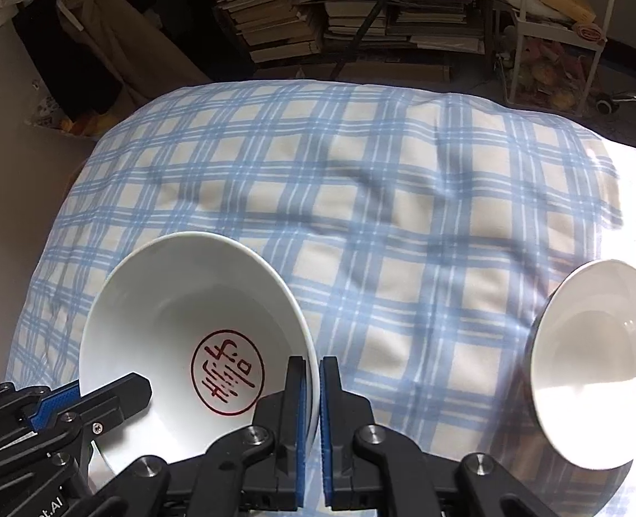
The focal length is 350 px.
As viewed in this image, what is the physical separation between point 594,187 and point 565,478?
0.21m

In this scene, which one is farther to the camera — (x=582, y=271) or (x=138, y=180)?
(x=138, y=180)

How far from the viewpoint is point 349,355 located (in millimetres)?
206

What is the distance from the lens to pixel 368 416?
0.09 m

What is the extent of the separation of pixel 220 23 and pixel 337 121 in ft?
2.54

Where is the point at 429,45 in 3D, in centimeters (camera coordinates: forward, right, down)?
(72.5, 28.3, -54.5)

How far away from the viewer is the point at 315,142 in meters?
0.28

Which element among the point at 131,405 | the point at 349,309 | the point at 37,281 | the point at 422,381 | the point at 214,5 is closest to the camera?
the point at 131,405

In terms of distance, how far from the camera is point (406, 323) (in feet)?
0.68

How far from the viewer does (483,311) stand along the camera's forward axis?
0.19m

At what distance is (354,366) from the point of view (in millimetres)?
204

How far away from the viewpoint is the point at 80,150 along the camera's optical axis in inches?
38.87

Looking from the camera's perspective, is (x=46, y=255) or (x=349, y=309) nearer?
(x=349, y=309)

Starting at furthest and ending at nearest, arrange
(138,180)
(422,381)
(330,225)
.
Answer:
1. (138,180)
2. (330,225)
3. (422,381)

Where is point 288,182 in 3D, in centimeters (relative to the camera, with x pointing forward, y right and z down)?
(27.1, -2.3, -6.1)

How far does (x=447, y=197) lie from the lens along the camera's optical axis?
231 mm

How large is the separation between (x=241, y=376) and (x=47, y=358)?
12.55 inches

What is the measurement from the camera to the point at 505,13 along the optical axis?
65.3 centimetres

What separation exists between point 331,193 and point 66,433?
224 mm

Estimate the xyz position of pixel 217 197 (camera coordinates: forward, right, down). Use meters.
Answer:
(0.289, -0.087, -0.053)

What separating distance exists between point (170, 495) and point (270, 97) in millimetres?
349

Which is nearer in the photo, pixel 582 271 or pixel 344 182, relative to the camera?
pixel 582 271

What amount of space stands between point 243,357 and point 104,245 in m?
0.26
